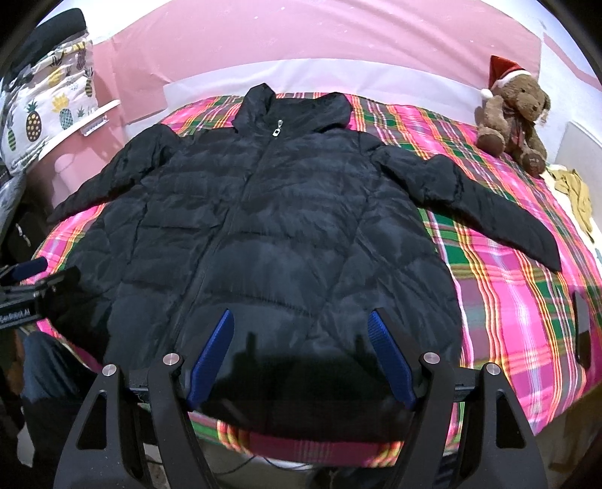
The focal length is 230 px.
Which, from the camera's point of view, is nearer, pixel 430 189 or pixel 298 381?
pixel 298 381

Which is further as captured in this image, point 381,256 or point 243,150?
point 243,150

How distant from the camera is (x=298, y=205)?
0.902 feet

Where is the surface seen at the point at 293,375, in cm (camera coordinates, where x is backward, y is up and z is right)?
(-14.9, -8.8, -0.4)

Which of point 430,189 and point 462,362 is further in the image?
point 430,189

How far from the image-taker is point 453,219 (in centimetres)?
31.2

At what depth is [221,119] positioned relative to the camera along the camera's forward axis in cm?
60.4

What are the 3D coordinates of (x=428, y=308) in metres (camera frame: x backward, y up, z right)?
(-0.181, -0.049, 0.116)

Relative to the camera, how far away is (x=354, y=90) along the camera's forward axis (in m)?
0.717

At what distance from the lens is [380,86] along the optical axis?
26.73 inches

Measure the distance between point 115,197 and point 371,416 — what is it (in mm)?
527

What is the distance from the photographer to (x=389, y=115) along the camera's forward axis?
63.7 cm

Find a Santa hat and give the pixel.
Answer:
(502,67)

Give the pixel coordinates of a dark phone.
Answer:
[581,324]

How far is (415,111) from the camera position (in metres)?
0.666

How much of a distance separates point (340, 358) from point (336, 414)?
4.4 centimetres

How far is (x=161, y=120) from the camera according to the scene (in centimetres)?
67.6

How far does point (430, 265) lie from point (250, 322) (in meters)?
0.182

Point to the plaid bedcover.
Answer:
(508, 286)

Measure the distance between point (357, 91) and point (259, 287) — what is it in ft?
2.881
